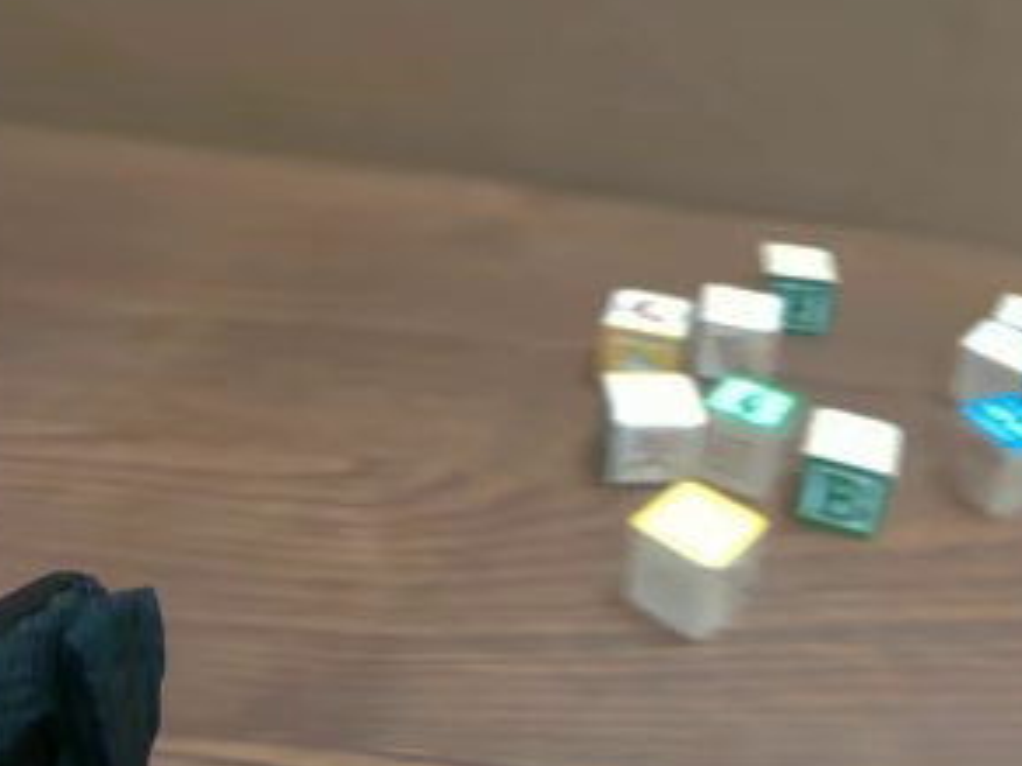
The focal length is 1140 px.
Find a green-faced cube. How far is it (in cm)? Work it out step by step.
Position in the image: (852, 452)
Edge pixels: (836, 531), (859, 417)
Size in pixels = √((859 − 836)² + (531 − 417)²) = 116 px
Physical size ≈ 4.1 cm
Distance = focal length × physical size ÷ size in pixels = 1140 × 4.1 ÷ 116 = 40.3 cm
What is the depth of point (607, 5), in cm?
60.5
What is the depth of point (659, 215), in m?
0.627
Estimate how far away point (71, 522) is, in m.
0.355
